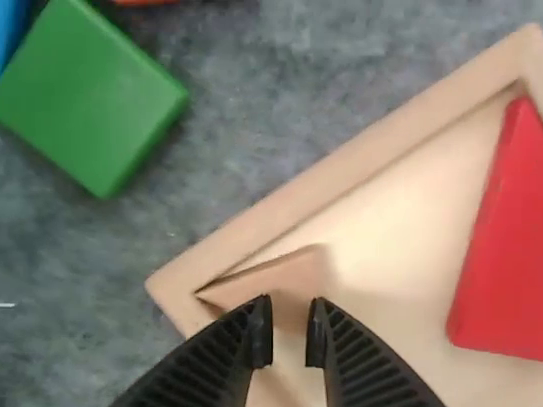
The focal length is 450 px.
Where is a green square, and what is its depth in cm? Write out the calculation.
Position in the image: (83, 95)
Edges: (42, 152), (129, 39)
Span in the image = √((129 − 42)² + (152 − 39)²) = 143 px
Real span ≈ 3.7 cm
Distance = focal length × real span / span in the image = 450 × 3.7 / 143 = 11.6 cm
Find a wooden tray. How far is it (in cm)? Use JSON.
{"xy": [378, 152], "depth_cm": 12.3}
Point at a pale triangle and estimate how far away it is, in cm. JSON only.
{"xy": [279, 275], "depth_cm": 13.4}
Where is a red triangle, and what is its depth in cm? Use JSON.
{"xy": [538, 251], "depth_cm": 12.9}
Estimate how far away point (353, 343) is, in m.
0.107
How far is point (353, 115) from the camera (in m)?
0.128
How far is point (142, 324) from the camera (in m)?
0.137
